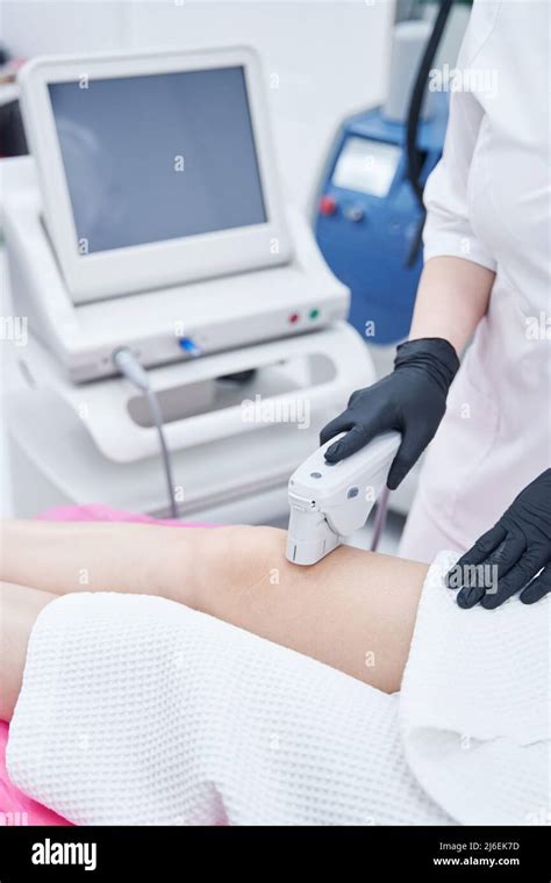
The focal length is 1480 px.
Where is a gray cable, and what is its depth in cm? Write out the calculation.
Location: (144, 386)
Endpoints: (126, 346), (178, 516)
Size in pixels = sqrt((178 - 126)^2 + (516 - 346)^2) = 178 px
Actual size ≈ 23.6 cm
Distance from the camera = focal length * actual size / size in pixels = 1480 * 23.6 / 178 = 196.2 cm
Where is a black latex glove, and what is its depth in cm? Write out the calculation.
Location: (399, 406)
Endpoints: (337, 461), (452, 346)
Size in pixels = sqrt((452 - 337)^2 + (461 - 346)^2) = 163 px
Actual size ≈ 18.0 cm
Distance from the camera = focal length * actual size / size in pixels = 1480 * 18.0 / 163 = 163.4 cm
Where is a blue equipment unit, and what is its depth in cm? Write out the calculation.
Location: (377, 219)
Endpoints: (370, 342), (381, 112)
Size in pixels = sqrt((381 - 370)^2 + (342 - 112)^2) = 230 px
Actual size ≈ 39.9 cm
Distance from the camera = focal length * actual size / size in pixels = 1480 * 39.9 / 230 = 256.7 cm
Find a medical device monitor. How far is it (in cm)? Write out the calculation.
Location: (155, 167)
Endpoints: (20, 79), (290, 258)
Size in pixels = sqrt((290 - 20)^2 + (258 - 79)^2) = 324 px
Actual size ≈ 44.4 cm
Distance from the camera = focal length * actual size / size in pixels = 1480 * 44.4 / 324 = 202.8 cm
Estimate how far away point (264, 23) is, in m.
3.12
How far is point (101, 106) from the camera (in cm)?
197.8
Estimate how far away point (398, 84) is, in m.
2.56
